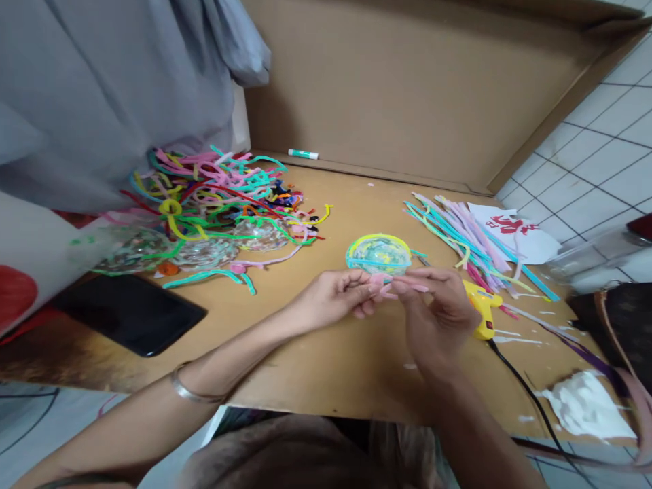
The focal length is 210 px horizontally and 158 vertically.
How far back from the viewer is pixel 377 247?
1.015 ft

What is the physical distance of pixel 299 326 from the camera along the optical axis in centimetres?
20.7

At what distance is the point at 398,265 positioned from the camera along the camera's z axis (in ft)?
1.009

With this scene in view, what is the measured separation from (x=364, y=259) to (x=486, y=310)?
227 millimetres

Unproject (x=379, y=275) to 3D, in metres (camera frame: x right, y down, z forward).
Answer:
(0.063, 0.049, 0.243)

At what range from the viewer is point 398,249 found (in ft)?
1.024

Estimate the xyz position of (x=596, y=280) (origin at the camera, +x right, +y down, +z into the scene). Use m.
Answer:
(0.535, 0.096, 0.378)

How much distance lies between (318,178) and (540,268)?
645 millimetres

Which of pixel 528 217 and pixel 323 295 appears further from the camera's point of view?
pixel 528 217

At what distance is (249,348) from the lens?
20.9 cm

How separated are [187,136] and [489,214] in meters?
0.767

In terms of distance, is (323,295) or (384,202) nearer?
(323,295)

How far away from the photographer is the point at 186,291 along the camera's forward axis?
338 millimetres

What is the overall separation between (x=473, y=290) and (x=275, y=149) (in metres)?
0.746

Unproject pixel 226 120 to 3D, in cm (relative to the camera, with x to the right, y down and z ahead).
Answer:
(-20.5, -34.2, 46.1)

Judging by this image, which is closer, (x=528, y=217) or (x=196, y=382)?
(x=196, y=382)

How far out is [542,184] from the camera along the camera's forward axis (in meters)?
0.539

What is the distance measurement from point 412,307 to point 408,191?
0.544 meters

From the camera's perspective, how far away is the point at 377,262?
0.307 m

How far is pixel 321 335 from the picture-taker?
28.1 centimetres

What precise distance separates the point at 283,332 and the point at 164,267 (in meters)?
0.269
